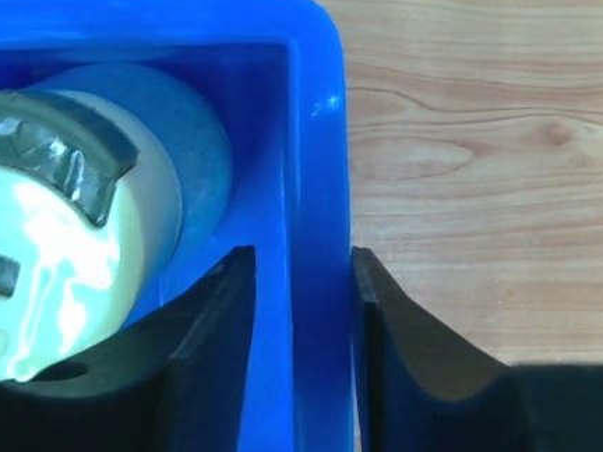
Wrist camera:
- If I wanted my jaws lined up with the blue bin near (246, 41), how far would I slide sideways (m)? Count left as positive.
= +0.009
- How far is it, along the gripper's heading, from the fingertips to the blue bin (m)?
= 0.015
